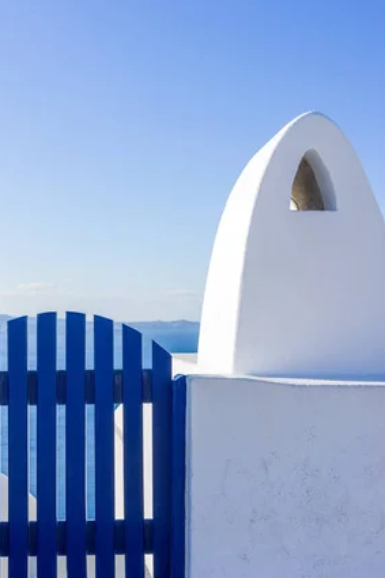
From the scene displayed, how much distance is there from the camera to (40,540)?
371 centimetres

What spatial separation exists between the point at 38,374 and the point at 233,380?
3.64 feet

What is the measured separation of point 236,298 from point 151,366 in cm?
152

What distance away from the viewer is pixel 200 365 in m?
6.19

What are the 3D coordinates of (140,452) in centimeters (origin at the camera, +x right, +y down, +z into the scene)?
(-30, 95, 381)

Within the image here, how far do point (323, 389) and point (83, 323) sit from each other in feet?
4.64

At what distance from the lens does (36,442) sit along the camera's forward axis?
3.73 metres

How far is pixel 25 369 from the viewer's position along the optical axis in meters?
3.70

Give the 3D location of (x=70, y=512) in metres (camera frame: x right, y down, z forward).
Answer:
(-0.70, 1.28, 3.71)

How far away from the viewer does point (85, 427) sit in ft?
12.3

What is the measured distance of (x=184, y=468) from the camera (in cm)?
373

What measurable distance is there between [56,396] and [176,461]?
0.78 metres

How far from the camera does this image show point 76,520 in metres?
3.71

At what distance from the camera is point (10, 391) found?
3.70 metres

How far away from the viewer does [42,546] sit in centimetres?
371

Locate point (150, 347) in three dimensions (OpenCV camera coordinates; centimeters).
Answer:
(-24, 34, 378)

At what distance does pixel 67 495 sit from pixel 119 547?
0.44 metres

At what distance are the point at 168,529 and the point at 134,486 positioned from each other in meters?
0.32
